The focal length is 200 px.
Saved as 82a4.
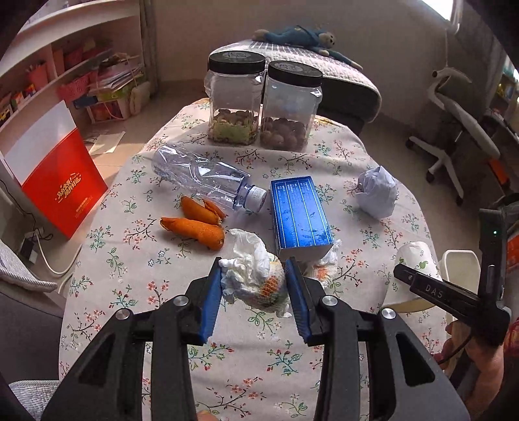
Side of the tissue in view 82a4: right.
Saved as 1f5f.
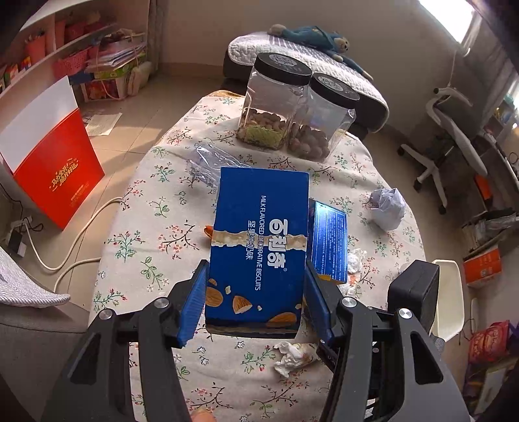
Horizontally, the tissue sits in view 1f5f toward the right.
